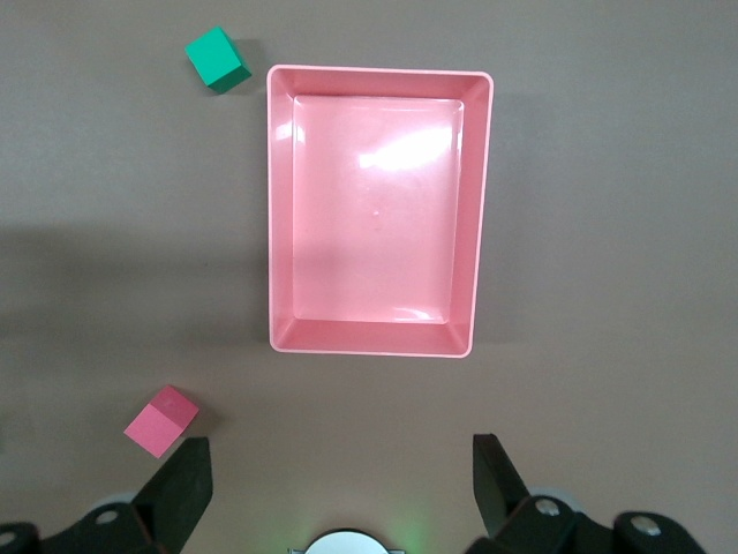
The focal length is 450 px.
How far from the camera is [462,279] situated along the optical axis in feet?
1.840

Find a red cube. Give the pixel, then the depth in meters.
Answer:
[162,421], 0.600 meters

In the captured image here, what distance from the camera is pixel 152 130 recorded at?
57.6 cm

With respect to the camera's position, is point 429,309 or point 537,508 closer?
point 537,508

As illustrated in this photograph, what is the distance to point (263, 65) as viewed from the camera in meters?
0.558

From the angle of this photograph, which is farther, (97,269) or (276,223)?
(97,269)

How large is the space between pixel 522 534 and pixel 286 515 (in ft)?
2.318

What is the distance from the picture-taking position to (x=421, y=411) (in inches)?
25.99

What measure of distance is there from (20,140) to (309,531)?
27.53 inches

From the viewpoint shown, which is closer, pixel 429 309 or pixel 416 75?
pixel 416 75

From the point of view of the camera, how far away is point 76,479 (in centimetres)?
69.0

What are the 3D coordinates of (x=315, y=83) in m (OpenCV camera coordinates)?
(-0.066, -0.228, 0.519)

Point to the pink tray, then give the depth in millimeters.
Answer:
[475,219], 516 millimeters

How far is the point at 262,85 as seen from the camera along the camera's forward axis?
0.564 m

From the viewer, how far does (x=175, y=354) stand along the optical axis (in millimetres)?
644

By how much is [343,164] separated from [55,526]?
73.0 centimetres

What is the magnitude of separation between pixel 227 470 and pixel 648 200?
720mm

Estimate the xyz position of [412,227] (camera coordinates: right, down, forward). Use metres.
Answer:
(0.054, -0.068, 0.600)

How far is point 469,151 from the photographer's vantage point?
542 mm
